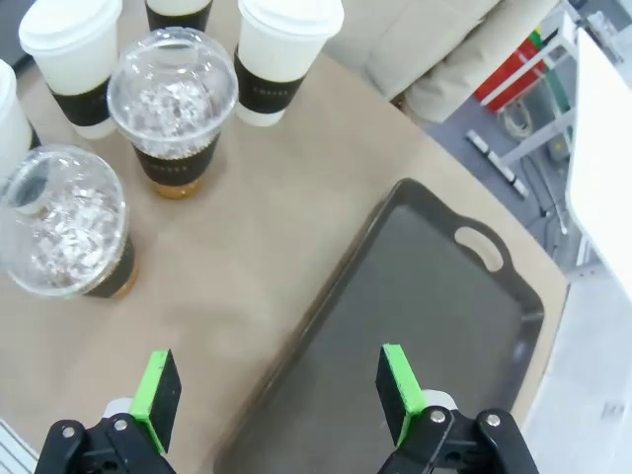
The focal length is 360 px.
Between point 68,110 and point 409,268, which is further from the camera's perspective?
point 409,268

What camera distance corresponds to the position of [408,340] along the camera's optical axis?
381 mm

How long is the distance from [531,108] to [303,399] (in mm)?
2860

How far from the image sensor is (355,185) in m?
0.410

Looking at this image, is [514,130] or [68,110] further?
[514,130]

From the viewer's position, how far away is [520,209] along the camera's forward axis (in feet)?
6.266

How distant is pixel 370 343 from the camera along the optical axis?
14.43 inches

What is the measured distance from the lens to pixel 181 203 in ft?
1.124

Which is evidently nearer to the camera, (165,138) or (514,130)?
(165,138)

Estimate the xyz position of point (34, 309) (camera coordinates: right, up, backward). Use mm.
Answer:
(-276, -63, -268)

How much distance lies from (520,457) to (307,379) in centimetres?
28.6

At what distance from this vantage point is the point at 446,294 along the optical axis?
1.353 ft

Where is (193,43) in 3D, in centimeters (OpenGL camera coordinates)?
(-8.0, 13.1, -19.7)

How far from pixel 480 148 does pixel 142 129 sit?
205.6cm

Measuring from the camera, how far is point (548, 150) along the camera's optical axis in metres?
2.200

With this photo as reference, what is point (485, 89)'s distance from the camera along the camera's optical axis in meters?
1.982

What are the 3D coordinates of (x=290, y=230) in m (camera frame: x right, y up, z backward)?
(-0.027, 0.015, -0.372)

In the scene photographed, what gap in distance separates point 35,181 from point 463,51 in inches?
21.92

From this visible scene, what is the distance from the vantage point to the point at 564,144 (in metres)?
2.102

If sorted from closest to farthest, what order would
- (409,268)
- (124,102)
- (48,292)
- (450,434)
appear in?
(450,434) < (48,292) < (124,102) < (409,268)

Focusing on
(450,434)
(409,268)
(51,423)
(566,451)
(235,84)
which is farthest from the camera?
(566,451)

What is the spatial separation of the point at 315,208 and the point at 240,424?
0.236 m

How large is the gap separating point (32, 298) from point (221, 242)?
0.683 ft
